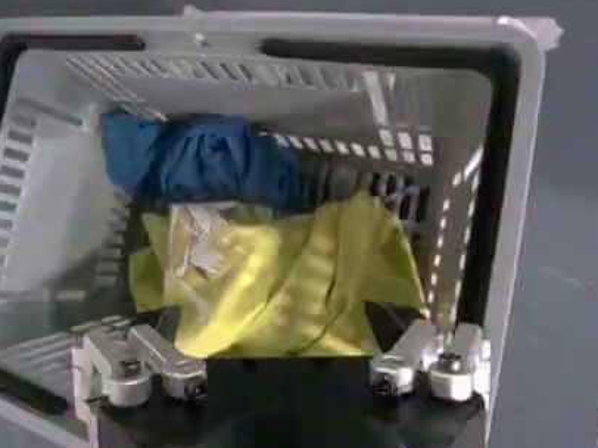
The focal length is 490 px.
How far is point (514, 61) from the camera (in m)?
0.270
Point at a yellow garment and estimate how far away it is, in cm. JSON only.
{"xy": [285, 279], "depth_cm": 44.4}
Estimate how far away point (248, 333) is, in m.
0.437
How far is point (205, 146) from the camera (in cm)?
46.8
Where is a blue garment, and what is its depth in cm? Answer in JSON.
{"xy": [202, 161], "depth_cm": 47.4}
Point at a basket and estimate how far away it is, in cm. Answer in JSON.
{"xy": [227, 33], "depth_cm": 32.6}
